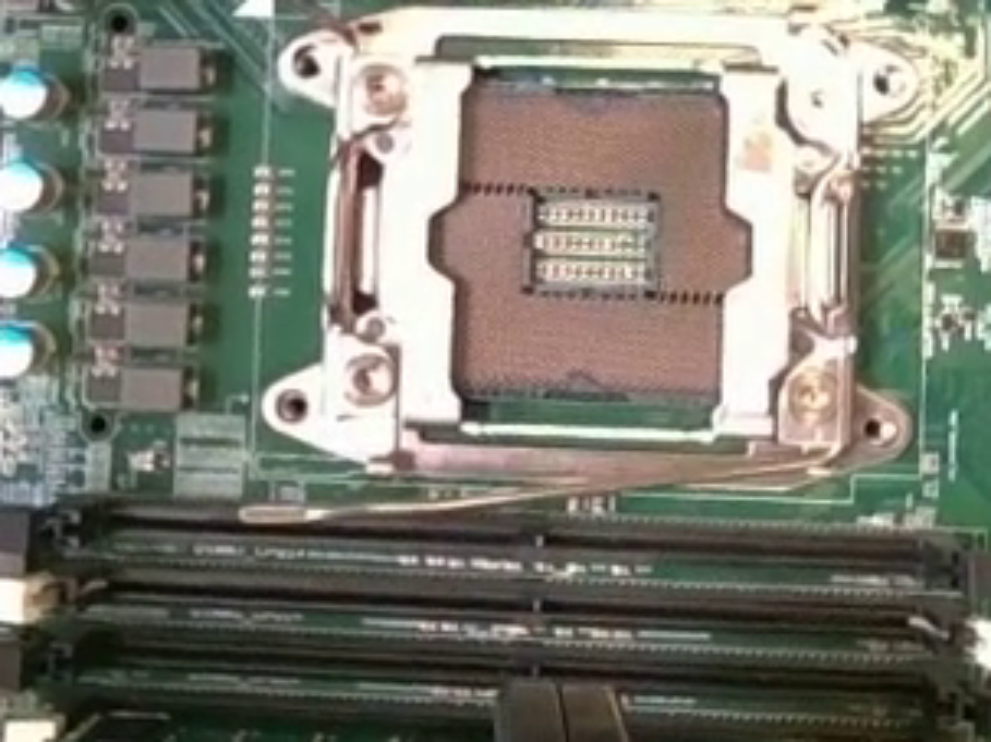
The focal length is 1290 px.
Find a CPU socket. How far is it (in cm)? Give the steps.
Location: (590, 207)
Opposite edges: (329, 237), (856, 252)
Size in pixels = sqrt((856 - 329)^2 + (252 - 237)^2) = 527 px
True size ≈ 8.3 cm
Depth = focal length * true size / size in pixels = 1290 * 8.3 / 527 = 20.3 cm
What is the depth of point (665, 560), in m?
0.203
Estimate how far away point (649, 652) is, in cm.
20.3
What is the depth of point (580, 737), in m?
0.129
